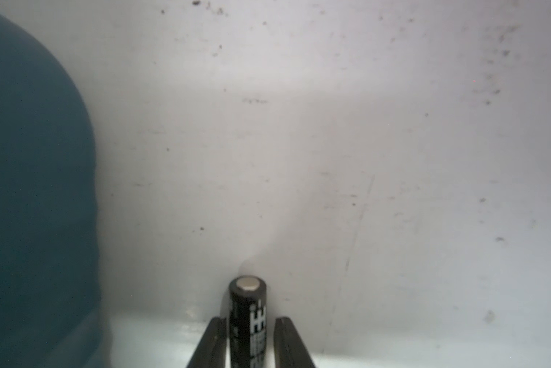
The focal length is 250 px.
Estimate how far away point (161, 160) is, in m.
0.090
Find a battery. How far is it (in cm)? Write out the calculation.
Pixel: (247, 322)
Opposite edges: (229, 343), (265, 343)
Span in pixels = 265 − 229 = 36 px
Real span ≈ 1.3 cm
Depth = focal length × real span ÷ span in pixels = 250 × 1.3 ÷ 36 = 9.0 cm
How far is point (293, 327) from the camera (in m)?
0.086
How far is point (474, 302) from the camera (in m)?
0.092
